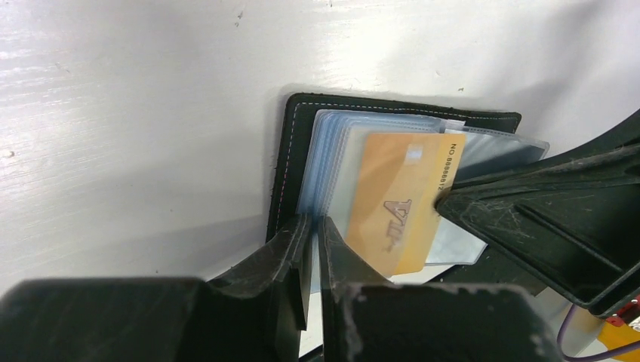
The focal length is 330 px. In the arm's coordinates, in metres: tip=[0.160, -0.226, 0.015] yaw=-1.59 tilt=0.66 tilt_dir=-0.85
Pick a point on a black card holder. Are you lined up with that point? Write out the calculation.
Black card holder: at (305, 103)
Spot straight below the gripper: (304, 210)
Error right in the image ≈ 0.001 m
Error up in the image ≈ 0.052 m
Image right, in the arm's axes = (cos(yaw), sin(yaw)) = (cos(-1.59), sin(-1.59)) = (-0.019, -1.000)
Image up, in the arm's axes = (-sin(yaw), cos(yaw)) = (1.000, -0.019)
Move = error right * image right + error up * image up = 0.001 * (-0.019, -1.000) + 0.052 * (1.000, -0.019) = (0.052, -0.002) m
Goal = tip + move = (0.160, -0.226) + (0.052, -0.002) = (0.212, -0.228) m
Distance to move = sqrt(0.052^2 + (-0.002)^2) = 0.052 m
Lined up (within 0.02 m)? 0.052 >= 0.02, so no
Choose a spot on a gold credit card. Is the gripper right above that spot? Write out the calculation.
Gold credit card: at (410, 160)
Spot straight below the gripper: (304, 210)
Error right in the image ≈ 0.051 m
Error up in the image ≈ 0.022 m
Image right, in the arm's axes = (cos(yaw), sin(yaw)) = (cos(-1.59), sin(-1.59)) = (-0.019, -1.000)
Image up, in the arm's axes = (-sin(yaw), cos(yaw)) = (1.000, -0.019)
Move = error right * image right + error up * image up = 0.051 * (-0.019, -1.000) + 0.022 * (1.000, -0.019) = (0.021, -0.051) m
Goal = tip + move = (0.160, -0.226) + (0.021, -0.051) = (0.181, -0.277) m
Distance to move = sqrt(0.021^2 + (-0.051)^2) = 0.055 m
Lined up (within 0.02 m)? 0.055 >= 0.02, so no
